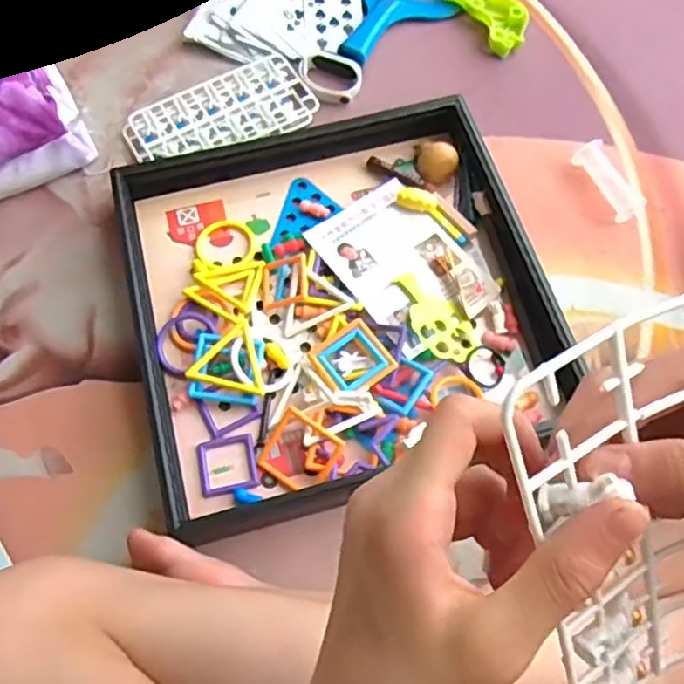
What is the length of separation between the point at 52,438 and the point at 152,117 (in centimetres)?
28.9

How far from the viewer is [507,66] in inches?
25.06

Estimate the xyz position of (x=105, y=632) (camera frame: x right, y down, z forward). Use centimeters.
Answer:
(-10.7, 13.1, 30.7)

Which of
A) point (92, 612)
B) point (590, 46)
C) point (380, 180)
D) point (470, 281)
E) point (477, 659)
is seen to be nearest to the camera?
point (477, 659)

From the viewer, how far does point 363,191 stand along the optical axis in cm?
57.2

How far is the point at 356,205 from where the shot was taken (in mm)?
549

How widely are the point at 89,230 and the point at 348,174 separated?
22.0cm

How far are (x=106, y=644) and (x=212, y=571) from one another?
0.108 m

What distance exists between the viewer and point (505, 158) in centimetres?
58.5

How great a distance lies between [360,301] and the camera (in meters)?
0.513

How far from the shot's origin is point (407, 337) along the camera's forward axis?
502 millimetres

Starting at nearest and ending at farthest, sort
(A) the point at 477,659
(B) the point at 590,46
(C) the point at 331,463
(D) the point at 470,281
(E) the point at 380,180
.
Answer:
(A) the point at 477,659 → (C) the point at 331,463 → (D) the point at 470,281 → (E) the point at 380,180 → (B) the point at 590,46

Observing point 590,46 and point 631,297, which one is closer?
point 631,297

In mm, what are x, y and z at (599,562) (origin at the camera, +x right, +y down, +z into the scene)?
(70, 60, 185)

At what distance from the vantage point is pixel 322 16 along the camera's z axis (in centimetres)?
64.6

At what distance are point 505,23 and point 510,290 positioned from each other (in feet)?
0.941

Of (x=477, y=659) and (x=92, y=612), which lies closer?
(x=477, y=659)

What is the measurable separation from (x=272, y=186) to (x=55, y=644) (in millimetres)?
390

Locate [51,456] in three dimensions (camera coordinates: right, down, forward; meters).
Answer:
(-0.206, 0.081, 0.483)

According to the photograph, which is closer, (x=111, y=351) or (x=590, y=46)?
(x=111, y=351)

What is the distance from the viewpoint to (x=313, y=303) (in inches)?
20.31

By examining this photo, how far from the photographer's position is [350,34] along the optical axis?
2.101 ft

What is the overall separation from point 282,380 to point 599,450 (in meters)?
0.321
